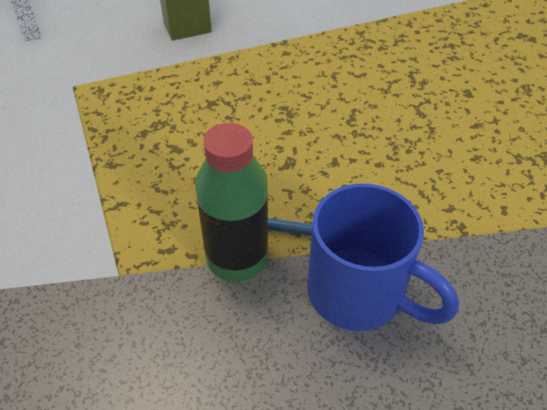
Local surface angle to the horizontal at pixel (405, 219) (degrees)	90
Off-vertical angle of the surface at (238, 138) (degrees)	90
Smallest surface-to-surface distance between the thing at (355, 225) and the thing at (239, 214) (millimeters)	34
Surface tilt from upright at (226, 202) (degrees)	24
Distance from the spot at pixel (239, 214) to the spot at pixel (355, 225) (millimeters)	97
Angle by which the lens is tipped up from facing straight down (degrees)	40
